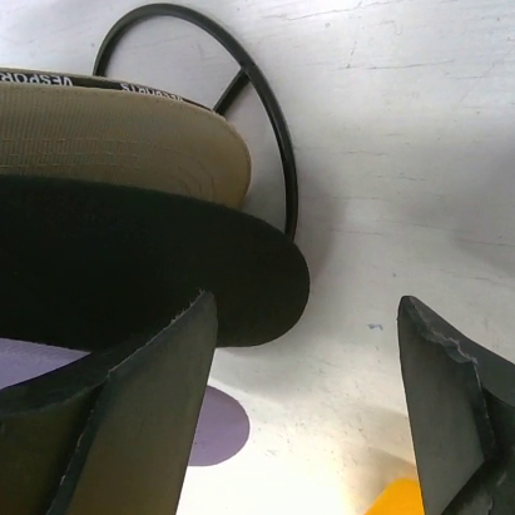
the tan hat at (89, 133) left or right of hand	Left.
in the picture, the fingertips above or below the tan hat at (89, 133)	Below.
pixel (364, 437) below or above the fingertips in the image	Below.
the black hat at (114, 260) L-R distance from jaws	Left 52 mm.
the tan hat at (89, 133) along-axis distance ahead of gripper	24 mm.
